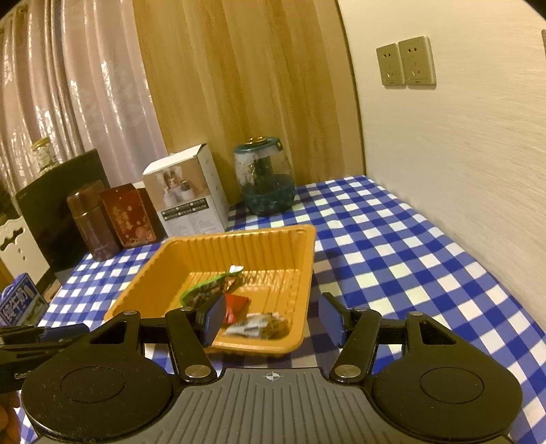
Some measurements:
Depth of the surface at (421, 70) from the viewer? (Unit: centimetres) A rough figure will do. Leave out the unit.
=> 30
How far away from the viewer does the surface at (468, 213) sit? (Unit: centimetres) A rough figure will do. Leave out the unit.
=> 31
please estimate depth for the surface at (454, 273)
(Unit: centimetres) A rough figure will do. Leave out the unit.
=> 30
